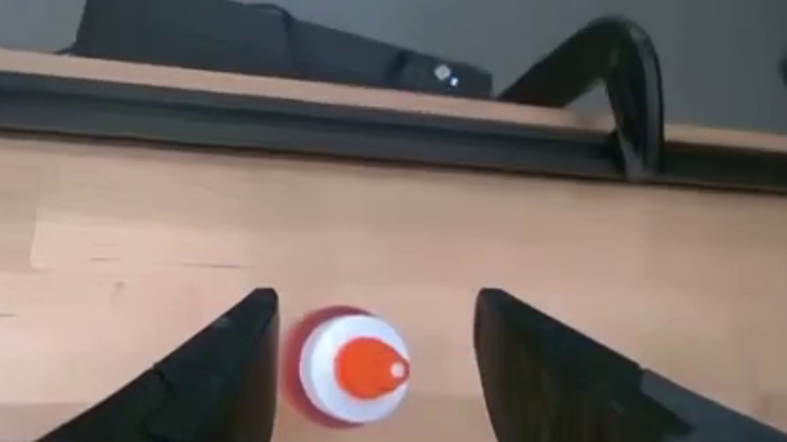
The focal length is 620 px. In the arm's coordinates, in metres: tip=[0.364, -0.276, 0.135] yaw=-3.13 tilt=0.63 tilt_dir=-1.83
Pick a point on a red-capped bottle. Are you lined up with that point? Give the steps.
Red-capped bottle: at (357, 368)
Where the gripper would land if lowered vertically: (337, 336)
Error right in the image ≈ 0.005 m
Error up in the image ≈ -0.008 m
Image right, in the arm's axes = (cos(yaw), sin(yaw)) = (cos(-3.13), sin(-3.13)) = (-1.000, -0.012)
Image up, in the arm's axes = (-sin(yaw), cos(yaw)) = (0.012, -1.000)
Move = error right * image right + error up * image up = 0.005 * (-1.000, -0.012) + (-0.008) * (0.012, -1.000) = (-0.005, 0.008) m
New position = tip + move = (0.364, -0.276) + (-0.005, 0.008) = (0.359, -0.268) m
Length of the move = sqrt((-0.005)^2 + 0.008^2) = 0.009 m
Lined up (within 0.02 m)? 0.009 < 0.02, so yes
